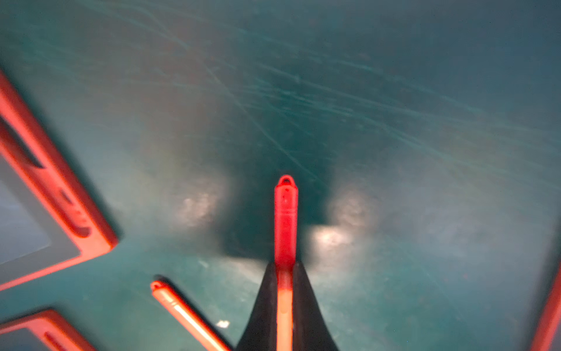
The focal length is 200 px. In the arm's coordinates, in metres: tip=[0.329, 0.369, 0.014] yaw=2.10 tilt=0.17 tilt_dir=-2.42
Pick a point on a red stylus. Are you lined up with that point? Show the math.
Red stylus: at (285, 213)
Going straight down, the gripper lands at: (282, 276)
Error right in the image ~ 0.002 m
Error up in the image ~ 0.035 m
Image right, in the arm's axes = (cos(yaw), sin(yaw)) = (cos(2.10), sin(2.10)) = (-0.505, 0.863)
Image up, in the arm's axes = (-sin(yaw), cos(yaw)) = (-0.863, -0.505)
Move = error right * image right + error up * image up = 0.002 * (-0.505, 0.863) + 0.035 * (-0.863, -0.505) = (-0.031, -0.016) m
Goal = tip + move = (0.329, 0.369) + (-0.031, -0.016) = (0.298, 0.353) m
Distance to move = sqrt((-0.031)**2 + (-0.016)**2) = 0.035 m
Lined up (within 0.02 m)? 0.035 >= 0.02, so no
